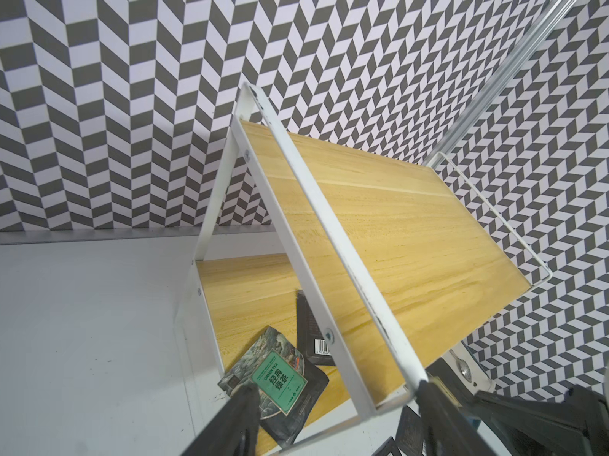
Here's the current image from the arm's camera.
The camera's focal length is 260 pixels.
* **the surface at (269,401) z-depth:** 9.2 inches.
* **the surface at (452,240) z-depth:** 9.7 inches.
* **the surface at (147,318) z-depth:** 15.1 inches.
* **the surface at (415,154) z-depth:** 28.7 inches.
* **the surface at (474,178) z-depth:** 26.7 inches.
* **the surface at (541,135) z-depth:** 22.1 inches.
